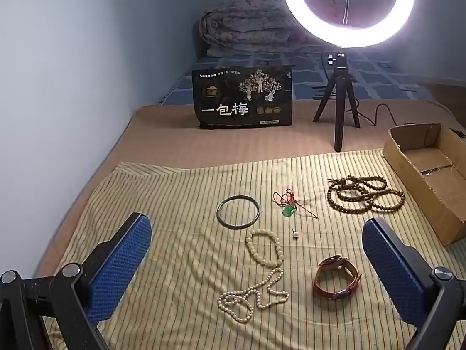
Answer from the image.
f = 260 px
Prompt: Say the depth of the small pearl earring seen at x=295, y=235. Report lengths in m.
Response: 0.356 m.

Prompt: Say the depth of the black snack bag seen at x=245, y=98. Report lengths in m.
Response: 0.593 m.

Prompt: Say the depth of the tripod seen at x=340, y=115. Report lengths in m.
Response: 0.522 m.

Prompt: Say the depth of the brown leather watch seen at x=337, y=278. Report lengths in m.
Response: 0.294 m.

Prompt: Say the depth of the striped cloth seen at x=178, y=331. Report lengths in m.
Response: 0.243 m.

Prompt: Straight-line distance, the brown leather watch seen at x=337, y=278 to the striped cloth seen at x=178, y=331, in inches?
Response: 8.5 in.

